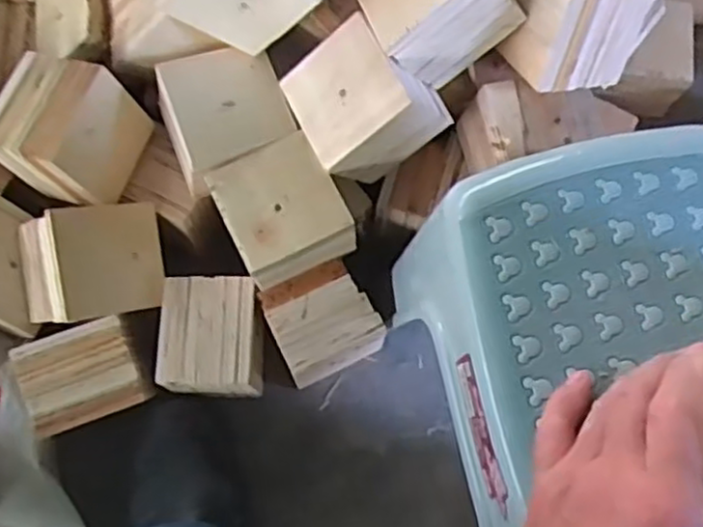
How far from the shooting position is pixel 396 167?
27.09 inches

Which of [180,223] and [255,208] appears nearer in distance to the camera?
[255,208]

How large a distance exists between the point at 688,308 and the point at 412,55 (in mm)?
287

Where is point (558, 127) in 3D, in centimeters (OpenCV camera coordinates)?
(17.1, -11.2, 61.0)

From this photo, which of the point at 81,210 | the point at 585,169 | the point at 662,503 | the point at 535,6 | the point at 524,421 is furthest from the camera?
the point at 81,210

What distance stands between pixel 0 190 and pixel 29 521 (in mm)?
302

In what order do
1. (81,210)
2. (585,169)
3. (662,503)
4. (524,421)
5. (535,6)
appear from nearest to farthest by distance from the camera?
(662,503)
(524,421)
(585,169)
(535,6)
(81,210)

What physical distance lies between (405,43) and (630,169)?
8.20 inches

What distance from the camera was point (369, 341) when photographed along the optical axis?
657mm

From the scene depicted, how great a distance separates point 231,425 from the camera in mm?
665

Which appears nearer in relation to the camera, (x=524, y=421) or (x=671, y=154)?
(x=524, y=421)

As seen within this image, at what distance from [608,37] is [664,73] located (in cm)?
17.0

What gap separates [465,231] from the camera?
0.439 meters

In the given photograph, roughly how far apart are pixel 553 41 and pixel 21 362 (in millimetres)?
517

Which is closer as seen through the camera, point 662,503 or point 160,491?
point 662,503

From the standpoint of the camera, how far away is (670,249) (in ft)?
1.418

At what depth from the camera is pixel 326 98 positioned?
2.015 feet

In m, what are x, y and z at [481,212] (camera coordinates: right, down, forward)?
(0.077, -0.030, 0.440)

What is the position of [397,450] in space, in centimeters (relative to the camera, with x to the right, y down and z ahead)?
(4.4, 18.0, 71.2)

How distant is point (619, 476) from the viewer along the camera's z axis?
1.089ft

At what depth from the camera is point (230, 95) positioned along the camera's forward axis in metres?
0.620

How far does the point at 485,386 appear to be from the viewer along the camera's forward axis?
0.419 metres

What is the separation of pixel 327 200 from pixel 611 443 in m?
0.318
